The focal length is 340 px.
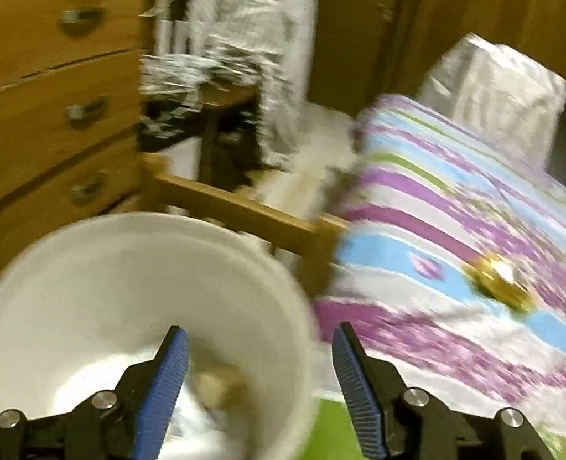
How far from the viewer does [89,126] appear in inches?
23.06

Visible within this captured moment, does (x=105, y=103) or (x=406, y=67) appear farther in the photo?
(x=406, y=67)

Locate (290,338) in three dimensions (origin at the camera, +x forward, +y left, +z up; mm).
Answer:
(252, -7, -83)

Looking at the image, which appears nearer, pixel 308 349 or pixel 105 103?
pixel 308 349

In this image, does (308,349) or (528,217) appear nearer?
(308,349)

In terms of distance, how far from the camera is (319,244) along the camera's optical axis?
0.338m

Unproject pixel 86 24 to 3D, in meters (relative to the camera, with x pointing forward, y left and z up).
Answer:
(0.467, 0.352, 0.391)

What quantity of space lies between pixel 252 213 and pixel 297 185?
45.68 inches

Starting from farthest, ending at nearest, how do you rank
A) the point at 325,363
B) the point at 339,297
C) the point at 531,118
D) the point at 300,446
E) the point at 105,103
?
the point at 531,118 → the point at 105,103 → the point at 339,297 → the point at 325,363 → the point at 300,446

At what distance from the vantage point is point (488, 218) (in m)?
0.536

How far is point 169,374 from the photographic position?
0.093m

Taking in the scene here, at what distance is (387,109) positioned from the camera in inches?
38.43

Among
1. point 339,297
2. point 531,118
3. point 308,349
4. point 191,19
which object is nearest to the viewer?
point 308,349

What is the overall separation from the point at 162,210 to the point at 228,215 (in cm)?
9.0

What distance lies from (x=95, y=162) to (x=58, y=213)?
0.140 m

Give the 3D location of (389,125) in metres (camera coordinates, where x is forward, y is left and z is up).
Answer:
(0.819, -0.274, 0.269)

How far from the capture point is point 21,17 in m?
0.328

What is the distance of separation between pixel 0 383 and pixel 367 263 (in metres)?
0.356

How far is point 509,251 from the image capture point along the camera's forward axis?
0.469 metres

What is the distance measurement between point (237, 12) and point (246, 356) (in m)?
1.224

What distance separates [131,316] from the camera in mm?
332

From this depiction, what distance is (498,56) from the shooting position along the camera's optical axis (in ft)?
4.271

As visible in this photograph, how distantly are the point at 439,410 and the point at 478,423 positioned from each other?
1.4cm
